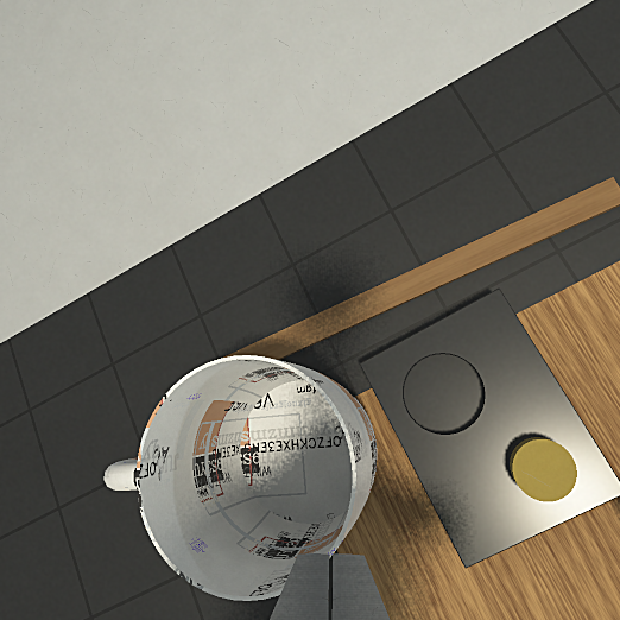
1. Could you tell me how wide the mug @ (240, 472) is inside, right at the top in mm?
75
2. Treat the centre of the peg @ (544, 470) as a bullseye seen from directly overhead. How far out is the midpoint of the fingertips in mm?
61
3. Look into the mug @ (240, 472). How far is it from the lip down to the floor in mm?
76
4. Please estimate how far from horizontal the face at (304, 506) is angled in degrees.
0
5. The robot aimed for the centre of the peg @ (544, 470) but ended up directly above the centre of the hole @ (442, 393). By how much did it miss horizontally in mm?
47
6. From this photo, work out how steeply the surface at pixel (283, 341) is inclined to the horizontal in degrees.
0
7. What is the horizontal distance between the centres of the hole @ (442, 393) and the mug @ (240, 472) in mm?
70
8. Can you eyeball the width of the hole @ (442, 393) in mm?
35
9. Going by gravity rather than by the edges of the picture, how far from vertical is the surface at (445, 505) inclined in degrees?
90
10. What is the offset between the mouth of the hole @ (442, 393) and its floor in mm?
7
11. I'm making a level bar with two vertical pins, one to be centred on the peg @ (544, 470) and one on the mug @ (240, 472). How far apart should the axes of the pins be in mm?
102
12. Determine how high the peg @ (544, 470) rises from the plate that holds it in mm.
10
